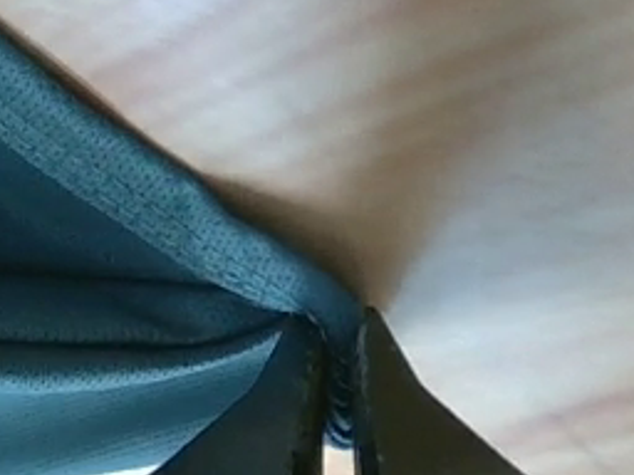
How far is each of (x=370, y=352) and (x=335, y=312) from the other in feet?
0.059

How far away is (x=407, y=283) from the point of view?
0.143 meters

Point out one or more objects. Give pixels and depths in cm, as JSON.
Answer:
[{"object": "hem", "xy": [6, 92], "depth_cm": 12.4}]

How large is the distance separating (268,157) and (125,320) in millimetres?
38

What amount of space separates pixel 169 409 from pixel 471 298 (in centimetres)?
5.4

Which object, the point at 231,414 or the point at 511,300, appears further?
the point at 511,300

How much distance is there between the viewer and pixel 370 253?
0.140 m

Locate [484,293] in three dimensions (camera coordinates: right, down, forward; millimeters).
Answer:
(25, 8, 142)

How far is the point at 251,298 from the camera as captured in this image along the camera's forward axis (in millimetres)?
145

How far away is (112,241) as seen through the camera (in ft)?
0.470

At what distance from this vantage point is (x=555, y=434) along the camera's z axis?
16.9 cm

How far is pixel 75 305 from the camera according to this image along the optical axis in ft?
0.488

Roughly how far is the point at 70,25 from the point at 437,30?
0.044 meters

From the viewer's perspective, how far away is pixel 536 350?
0.494 feet

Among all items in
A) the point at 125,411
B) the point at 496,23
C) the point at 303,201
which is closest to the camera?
the point at 496,23

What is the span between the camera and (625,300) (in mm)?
137

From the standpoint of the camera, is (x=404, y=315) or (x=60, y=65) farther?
(x=404, y=315)

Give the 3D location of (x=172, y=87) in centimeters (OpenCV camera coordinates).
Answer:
(-1.8, -1.9, 12.1)
